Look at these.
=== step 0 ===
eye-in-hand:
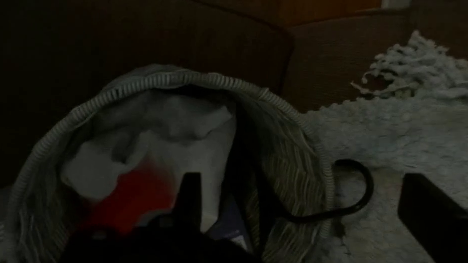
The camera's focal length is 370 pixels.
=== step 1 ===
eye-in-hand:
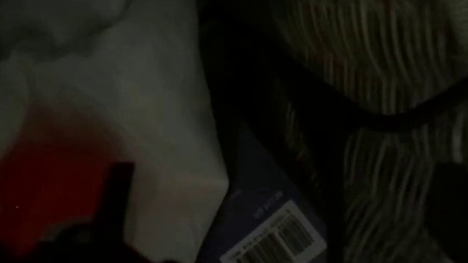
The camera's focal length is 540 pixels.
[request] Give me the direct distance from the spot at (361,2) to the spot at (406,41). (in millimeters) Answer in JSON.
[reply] {"result_mm": 25}
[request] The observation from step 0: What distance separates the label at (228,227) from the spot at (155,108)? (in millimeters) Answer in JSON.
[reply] {"result_mm": 160}
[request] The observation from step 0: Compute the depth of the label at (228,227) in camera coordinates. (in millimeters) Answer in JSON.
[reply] {"result_mm": 423}
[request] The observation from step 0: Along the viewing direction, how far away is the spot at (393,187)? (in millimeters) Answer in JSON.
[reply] {"result_mm": 360}
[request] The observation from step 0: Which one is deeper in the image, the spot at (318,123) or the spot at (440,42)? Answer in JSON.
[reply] {"result": "spot at (318,123)"}
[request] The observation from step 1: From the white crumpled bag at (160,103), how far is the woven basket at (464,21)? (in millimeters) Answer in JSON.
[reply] {"result_mm": 131}
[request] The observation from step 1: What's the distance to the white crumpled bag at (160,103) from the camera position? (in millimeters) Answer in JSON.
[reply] {"result_mm": 257}
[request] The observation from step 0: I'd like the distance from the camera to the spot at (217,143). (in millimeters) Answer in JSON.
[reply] {"result_mm": 383}
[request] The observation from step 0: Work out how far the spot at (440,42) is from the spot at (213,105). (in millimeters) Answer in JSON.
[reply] {"result_mm": 245}
